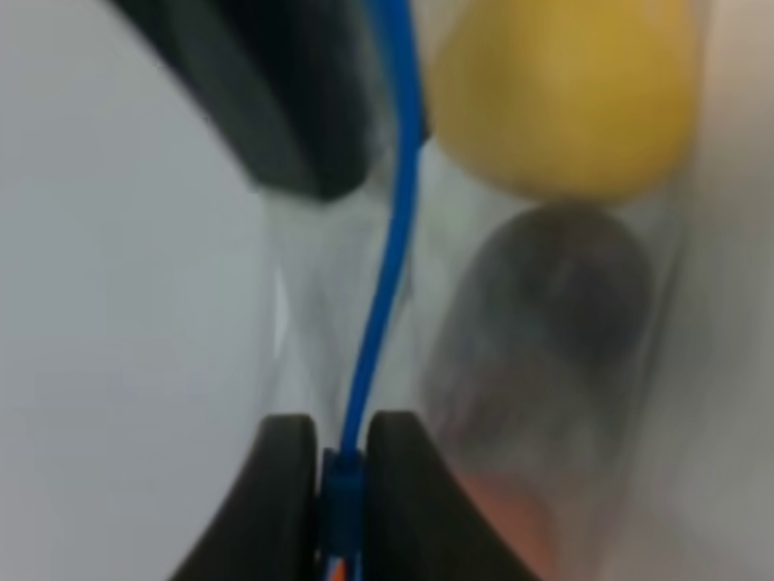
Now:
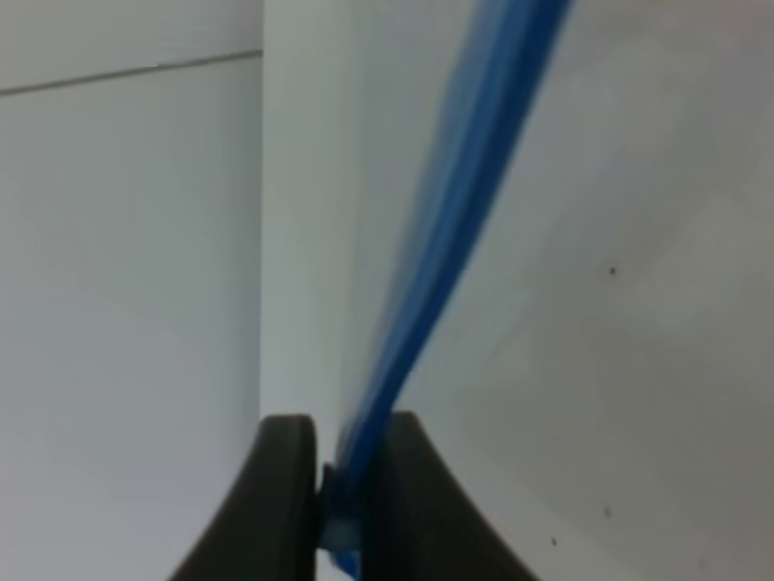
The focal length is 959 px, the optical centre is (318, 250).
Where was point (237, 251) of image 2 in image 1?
out of view
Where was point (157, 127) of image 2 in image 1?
out of view
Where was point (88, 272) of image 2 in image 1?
out of view
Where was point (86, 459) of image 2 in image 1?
out of view
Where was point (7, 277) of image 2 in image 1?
out of view
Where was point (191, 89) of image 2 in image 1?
out of view
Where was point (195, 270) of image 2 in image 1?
out of view
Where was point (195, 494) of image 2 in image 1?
out of view
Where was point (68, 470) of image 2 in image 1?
out of view
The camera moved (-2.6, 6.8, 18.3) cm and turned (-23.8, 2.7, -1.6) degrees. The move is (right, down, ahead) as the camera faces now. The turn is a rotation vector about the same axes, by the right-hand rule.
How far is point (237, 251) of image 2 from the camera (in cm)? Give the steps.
In image 1: out of view, so can't triangulate
Depth ≈ 50.3 cm
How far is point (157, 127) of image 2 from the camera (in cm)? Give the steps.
In image 1: out of view, so can't triangulate
Depth ≈ 45.3 cm
